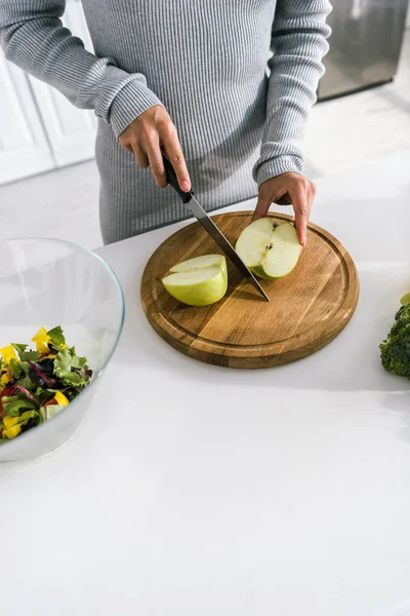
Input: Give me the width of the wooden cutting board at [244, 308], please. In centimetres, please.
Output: 26.3
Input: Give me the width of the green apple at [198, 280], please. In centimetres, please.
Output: 7.7
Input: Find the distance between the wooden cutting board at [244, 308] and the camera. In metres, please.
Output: 0.979
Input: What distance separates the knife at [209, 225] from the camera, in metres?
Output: 1.014
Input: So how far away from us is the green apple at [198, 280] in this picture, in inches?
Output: 37.9
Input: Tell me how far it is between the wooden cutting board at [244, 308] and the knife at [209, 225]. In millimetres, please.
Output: 120
